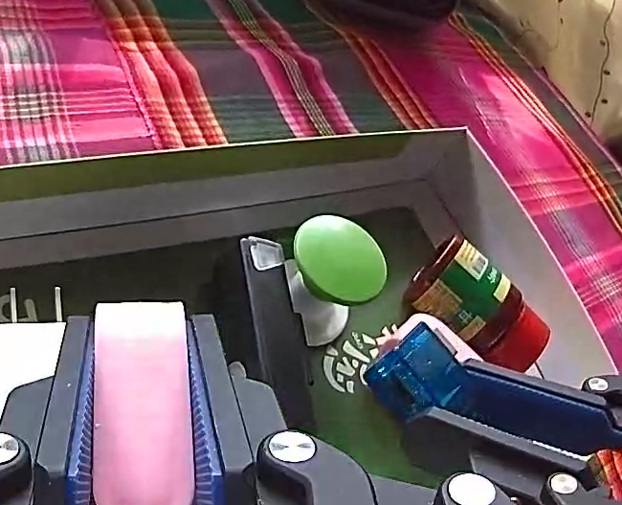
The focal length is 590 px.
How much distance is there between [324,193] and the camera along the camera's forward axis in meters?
0.239

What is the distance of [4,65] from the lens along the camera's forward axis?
214 mm

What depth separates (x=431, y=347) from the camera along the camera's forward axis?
0.560 feet

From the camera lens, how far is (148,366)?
105 mm

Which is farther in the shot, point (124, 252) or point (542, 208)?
point (542, 208)

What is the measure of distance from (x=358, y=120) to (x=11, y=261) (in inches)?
7.46

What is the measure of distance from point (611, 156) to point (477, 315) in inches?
11.71

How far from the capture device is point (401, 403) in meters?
0.166

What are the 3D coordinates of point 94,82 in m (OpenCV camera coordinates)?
(-0.091, -0.073, 0.231)

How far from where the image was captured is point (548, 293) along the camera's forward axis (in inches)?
9.45

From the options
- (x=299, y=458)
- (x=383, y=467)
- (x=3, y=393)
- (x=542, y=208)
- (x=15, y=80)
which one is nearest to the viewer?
(x=299, y=458)

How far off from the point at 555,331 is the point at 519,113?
202mm

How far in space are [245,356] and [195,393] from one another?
0.226ft

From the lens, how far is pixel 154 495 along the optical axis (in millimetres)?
91

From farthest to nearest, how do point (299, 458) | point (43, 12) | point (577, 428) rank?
point (43, 12) → point (577, 428) → point (299, 458)

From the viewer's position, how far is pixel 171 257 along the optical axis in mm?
197

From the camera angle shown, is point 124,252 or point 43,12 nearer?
point 124,252

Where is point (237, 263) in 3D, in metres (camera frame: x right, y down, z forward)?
(-0.022, 0.003, 0.177)

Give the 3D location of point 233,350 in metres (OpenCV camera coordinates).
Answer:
(-0.022, 0.029, 0.171)

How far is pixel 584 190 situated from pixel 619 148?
0.285 m

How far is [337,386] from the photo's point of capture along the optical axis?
0.198 metres

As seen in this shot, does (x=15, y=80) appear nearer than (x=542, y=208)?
Yes

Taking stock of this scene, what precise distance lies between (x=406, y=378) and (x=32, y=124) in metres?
0.164
